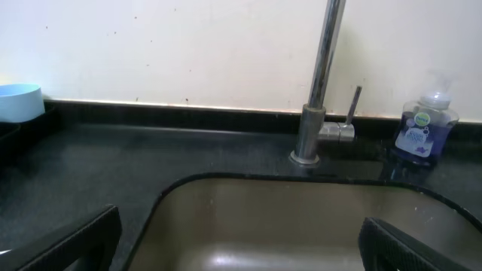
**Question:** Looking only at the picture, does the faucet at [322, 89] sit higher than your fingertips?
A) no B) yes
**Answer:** B) yes

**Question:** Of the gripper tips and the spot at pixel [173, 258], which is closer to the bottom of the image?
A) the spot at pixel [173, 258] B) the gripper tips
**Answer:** A) the spot at pixel [173, 258]

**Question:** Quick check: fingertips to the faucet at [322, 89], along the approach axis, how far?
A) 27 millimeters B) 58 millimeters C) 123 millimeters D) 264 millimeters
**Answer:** D) 264 millimeters

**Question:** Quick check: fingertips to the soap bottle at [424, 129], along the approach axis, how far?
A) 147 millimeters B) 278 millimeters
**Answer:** B) 278 millimeters

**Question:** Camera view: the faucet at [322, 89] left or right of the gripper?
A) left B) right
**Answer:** B) right

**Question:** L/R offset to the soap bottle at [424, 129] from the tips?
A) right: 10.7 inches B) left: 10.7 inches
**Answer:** A) right: 10.7 inches

